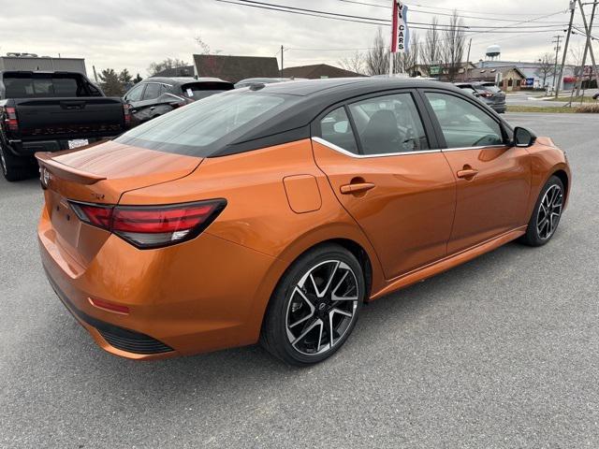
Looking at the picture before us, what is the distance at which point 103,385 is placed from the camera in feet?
8.11

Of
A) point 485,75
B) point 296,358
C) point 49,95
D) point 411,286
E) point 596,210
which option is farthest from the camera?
point 485,75

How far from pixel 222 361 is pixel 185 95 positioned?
7.63 metres

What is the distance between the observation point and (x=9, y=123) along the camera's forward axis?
6.36 m

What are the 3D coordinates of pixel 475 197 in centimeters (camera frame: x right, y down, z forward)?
(128, -19, 332)

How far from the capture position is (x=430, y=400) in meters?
2.32

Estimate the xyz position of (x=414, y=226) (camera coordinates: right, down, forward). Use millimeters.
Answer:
(729, 15, 2910)

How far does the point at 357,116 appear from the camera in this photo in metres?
2.75

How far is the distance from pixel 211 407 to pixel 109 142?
68.5 inches

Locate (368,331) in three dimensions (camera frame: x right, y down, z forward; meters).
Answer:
(0.45, 0.70, 2.99)

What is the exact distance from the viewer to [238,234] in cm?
209

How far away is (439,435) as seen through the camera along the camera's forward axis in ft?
6.89

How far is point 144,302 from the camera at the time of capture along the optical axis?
1.97 metres

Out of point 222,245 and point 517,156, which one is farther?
point 517,156

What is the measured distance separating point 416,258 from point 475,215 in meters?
0.70

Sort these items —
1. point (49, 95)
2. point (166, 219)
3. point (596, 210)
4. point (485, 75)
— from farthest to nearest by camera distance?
point (485, 75), point (49, 95), point (596, 210), point (166, 219)

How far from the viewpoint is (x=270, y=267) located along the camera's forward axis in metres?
2.21

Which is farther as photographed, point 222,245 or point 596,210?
point 596,210

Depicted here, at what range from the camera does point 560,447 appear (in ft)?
6.64

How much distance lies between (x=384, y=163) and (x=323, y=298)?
892mm

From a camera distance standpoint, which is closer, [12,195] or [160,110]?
[12,195]

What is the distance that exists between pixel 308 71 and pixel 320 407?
63019 mm

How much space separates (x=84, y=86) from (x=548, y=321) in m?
8.47
